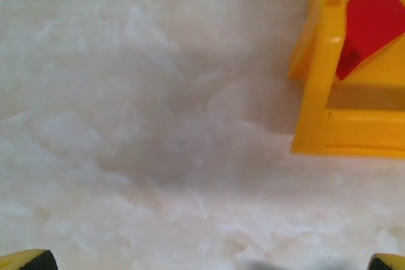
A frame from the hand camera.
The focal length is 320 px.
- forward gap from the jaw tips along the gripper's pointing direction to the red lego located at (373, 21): 11.5 centimeters
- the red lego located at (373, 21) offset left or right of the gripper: 8.8 centimeters to the right
